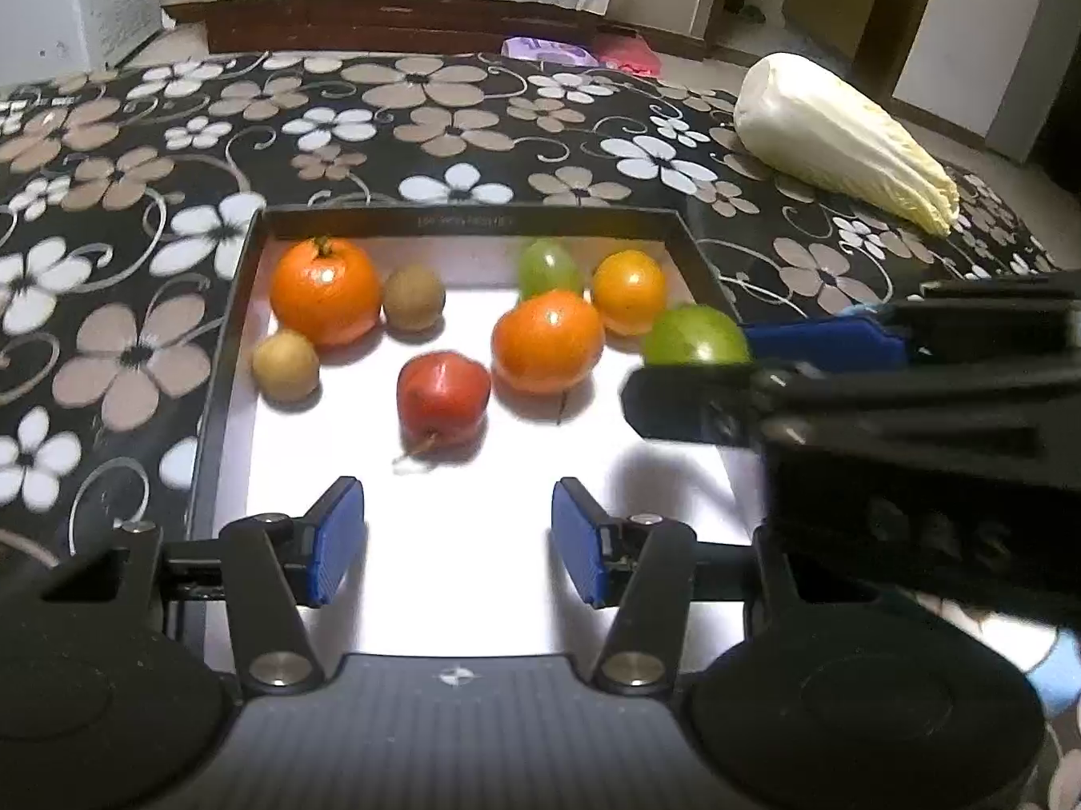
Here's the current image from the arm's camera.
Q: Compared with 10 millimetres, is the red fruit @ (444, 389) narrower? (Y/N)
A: N
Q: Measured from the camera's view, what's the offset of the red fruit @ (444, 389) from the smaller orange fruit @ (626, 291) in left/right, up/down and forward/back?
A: left: 70 millimetres, down: 35 millimetres, back: 44 millimetres
